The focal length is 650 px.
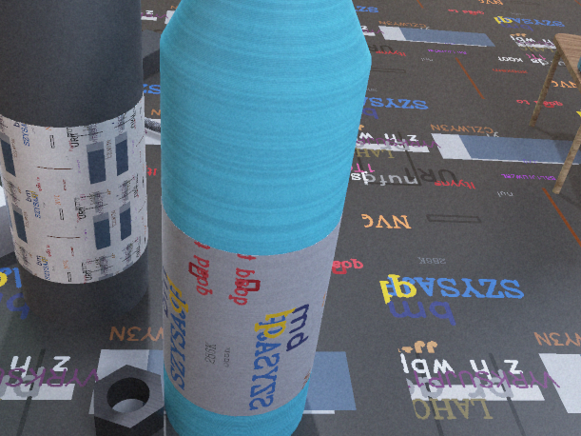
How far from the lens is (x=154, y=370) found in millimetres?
419

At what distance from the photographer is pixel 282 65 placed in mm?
234

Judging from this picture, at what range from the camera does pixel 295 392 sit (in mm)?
363

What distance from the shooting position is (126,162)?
385mm

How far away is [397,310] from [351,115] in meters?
0.255

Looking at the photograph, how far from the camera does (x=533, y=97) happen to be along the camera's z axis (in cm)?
80.3

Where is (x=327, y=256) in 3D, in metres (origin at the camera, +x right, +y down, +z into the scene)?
(0.018, 0.018, 0.310)

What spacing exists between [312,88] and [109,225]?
0.207 metres

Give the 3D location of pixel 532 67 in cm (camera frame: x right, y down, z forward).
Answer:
(32.9, -20.5, 87.9)

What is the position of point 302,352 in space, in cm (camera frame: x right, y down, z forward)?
(0.6, 7.1, 34.3)

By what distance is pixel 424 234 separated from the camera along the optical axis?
0.561m

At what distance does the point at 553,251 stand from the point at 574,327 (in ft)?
0.290

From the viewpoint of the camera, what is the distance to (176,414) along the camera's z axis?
0.376m

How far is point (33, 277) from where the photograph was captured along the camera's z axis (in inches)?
16.54

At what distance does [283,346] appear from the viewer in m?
0.327

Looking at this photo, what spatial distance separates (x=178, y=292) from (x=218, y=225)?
0.057 metres

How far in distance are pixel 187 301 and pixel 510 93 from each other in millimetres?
619
